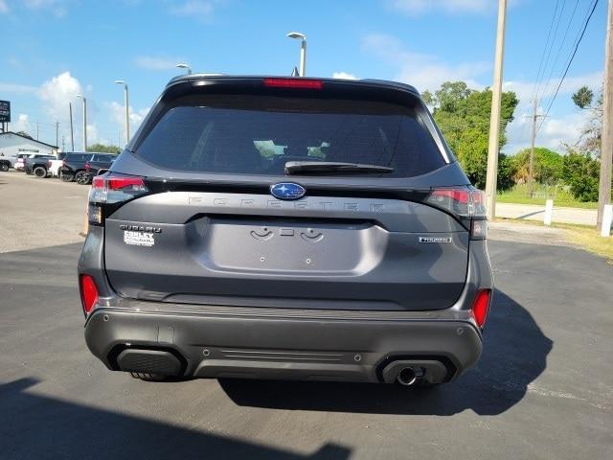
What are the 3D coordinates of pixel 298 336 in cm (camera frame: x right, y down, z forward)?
(-4, 52, 253)

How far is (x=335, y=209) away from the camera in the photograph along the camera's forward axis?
2.56 metres

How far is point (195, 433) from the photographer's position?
9.92 feet

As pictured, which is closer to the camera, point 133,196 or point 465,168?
point 133,196

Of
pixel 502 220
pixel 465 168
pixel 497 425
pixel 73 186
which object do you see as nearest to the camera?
pixel 497 425

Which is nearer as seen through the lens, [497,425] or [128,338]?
[128,338]

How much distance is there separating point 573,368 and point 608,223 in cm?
1324

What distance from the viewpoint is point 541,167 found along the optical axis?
181 ft

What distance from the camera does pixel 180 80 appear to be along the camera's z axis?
2898 mm

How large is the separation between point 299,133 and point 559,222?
19546 mm

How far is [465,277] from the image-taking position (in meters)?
2.66

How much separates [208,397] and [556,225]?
17.6 metres

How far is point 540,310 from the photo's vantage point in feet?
20.5

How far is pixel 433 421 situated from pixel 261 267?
5.29 feet

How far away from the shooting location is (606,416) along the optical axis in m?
3.44

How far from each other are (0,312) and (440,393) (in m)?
4.32

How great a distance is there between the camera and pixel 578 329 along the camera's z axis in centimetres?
551

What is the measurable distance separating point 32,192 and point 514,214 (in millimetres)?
21471

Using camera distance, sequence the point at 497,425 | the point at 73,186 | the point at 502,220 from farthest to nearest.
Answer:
the point at 73,186 > the point at 502,220 > the point at 497,425

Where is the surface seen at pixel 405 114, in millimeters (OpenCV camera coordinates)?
(556, -647, 2936)

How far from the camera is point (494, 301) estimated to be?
21.6 ft

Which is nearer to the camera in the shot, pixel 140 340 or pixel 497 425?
pixel 140 340

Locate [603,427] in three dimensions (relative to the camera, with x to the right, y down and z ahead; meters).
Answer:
(1.86, 1.24, 3.28)
